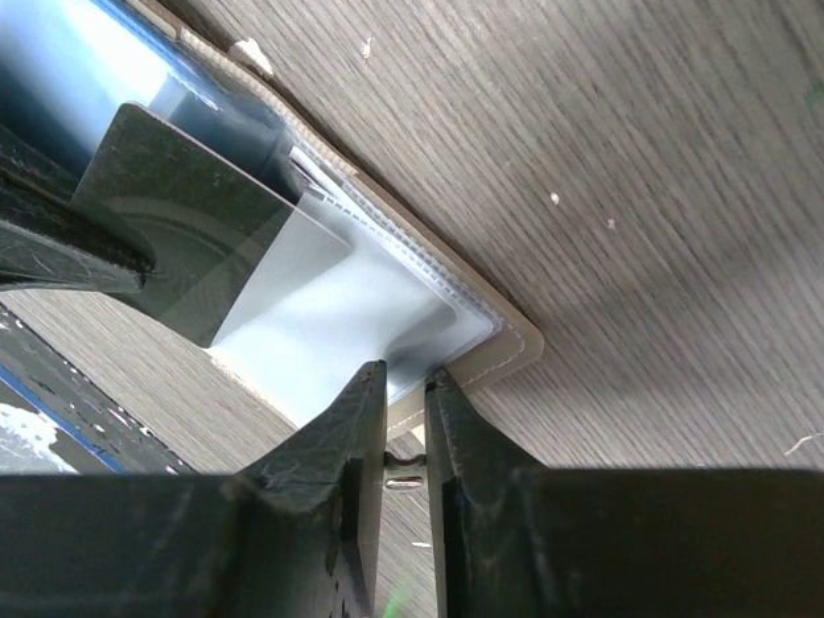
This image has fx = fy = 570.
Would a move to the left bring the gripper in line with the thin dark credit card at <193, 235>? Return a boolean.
true
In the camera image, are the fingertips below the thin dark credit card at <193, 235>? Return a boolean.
True.
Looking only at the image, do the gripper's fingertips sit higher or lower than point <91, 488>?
Higher.
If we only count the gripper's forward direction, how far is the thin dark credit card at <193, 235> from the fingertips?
Approx. 2.1 cm.
